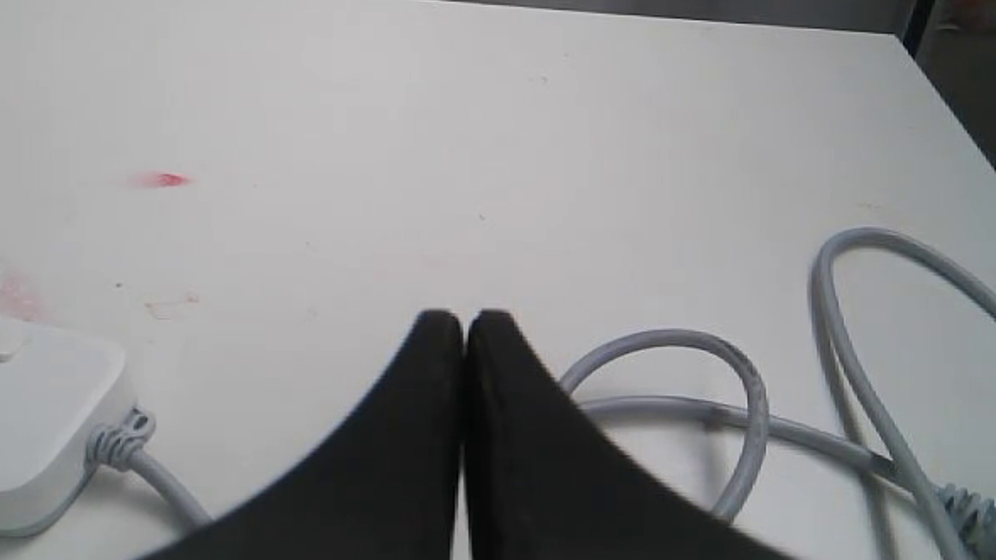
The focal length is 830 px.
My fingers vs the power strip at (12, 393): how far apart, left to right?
left: 15.3 centimetres

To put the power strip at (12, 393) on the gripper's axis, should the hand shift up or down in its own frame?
down

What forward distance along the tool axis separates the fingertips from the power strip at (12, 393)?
about 15.0 centimetres

